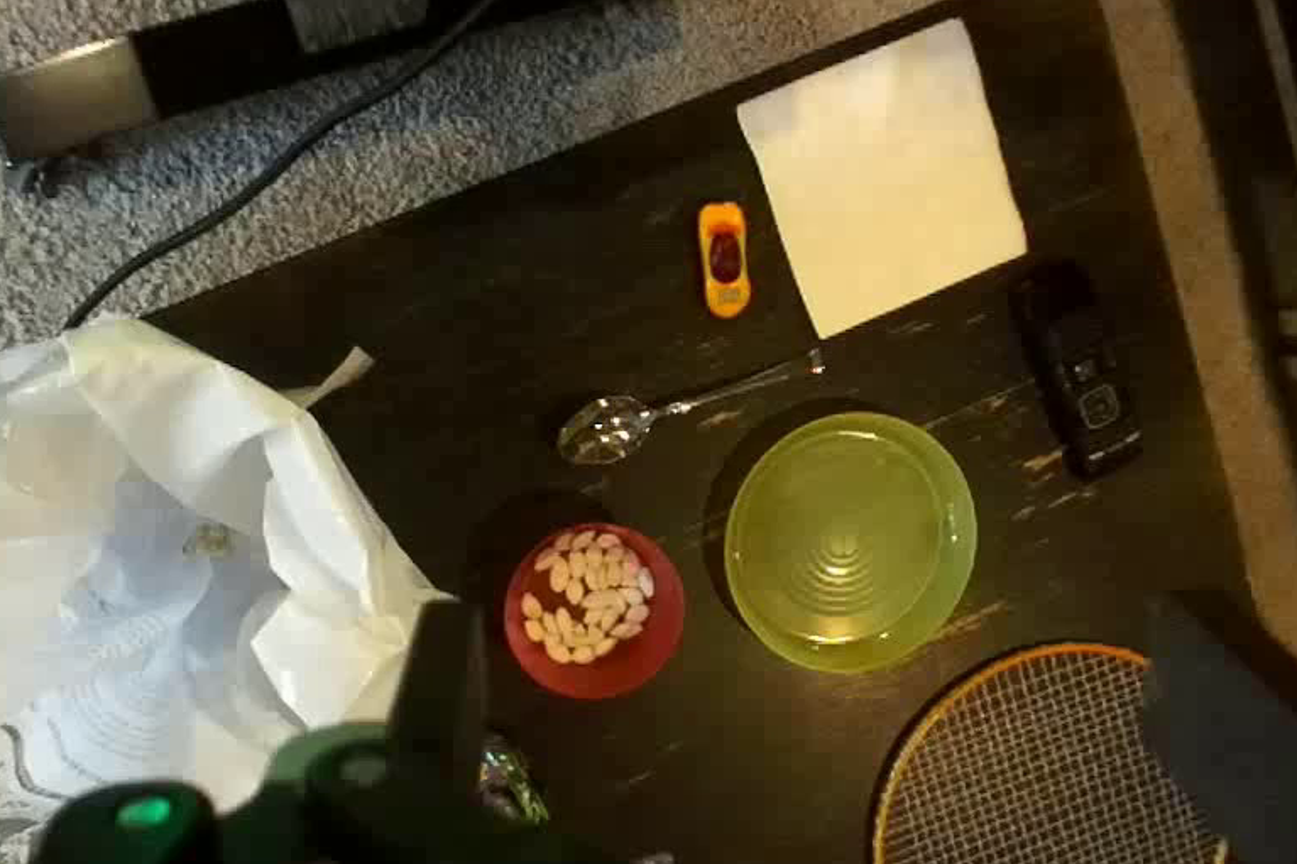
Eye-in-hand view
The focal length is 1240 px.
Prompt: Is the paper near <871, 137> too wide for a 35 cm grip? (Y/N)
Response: N

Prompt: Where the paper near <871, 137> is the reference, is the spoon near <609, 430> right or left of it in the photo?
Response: left

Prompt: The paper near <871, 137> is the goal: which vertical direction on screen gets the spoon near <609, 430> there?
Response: up

